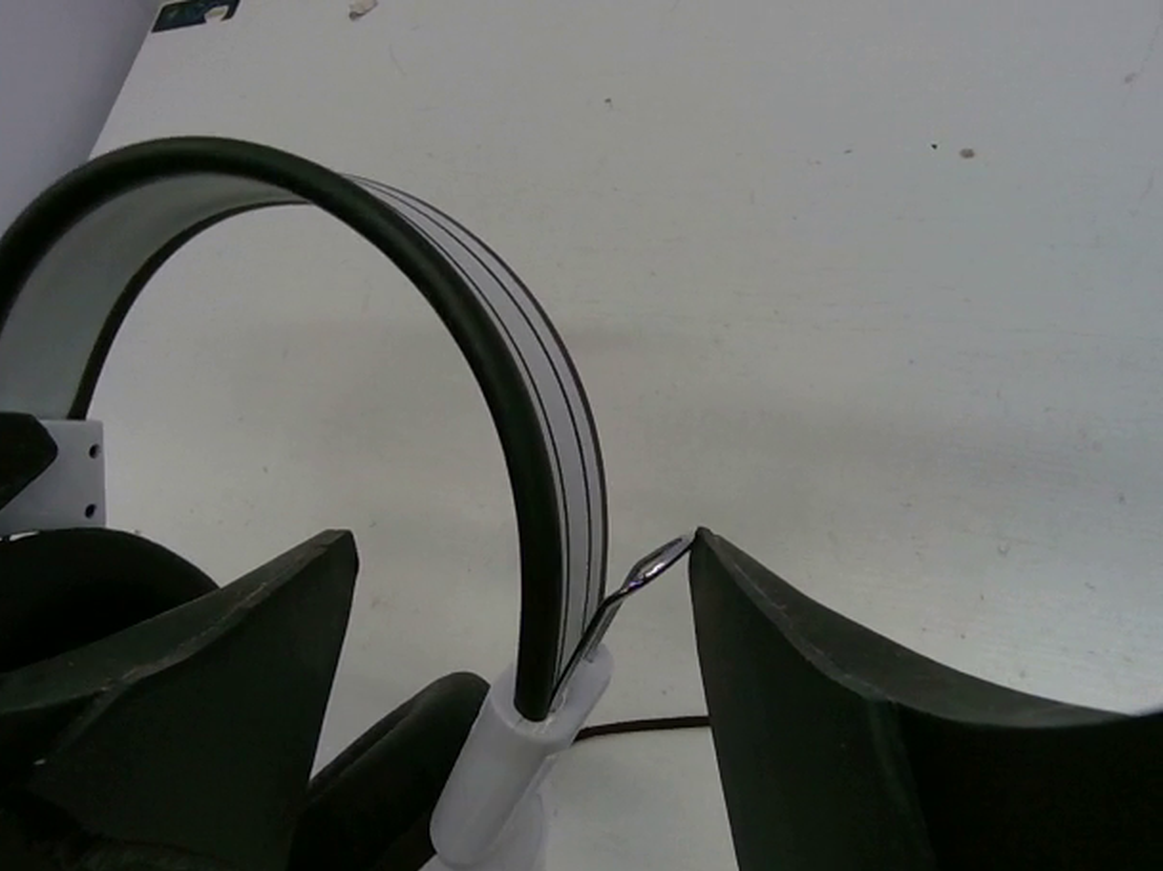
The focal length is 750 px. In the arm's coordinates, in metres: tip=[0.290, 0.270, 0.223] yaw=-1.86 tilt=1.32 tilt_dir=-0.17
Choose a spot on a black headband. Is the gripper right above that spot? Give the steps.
Black headband: pixel (58, 287)
Going straight down, the gripper lands at: (724, 682)
Offset right in the image: about -0.095 m
Offset up in the image: about 0.059 m
Image right, in the arm's axes = (cos(yaw), sin(yaw)) = (cos(-1.86), sin(-1.86)) = (-0.285, -0.958)
Image up, in the arm's axes = (-sin(yaw), cos(yaw)) = (0.958, -0.285)
Move = offset right * image right + offset up * image up = -0.095 * (-0.285, -0.958) + 0.059 * (0.958, -0.285) = (0.084, 0.074) m
New position = tip + move = (0.290, 0.270) + (0.084, 0.074) = (0.374, 0.344) m
Length of the move = sqrt(0.084^2 + 0.074^2) = 0.112 m
Lined up (within 0.02 m)? 0.112 >= 0.02, so no
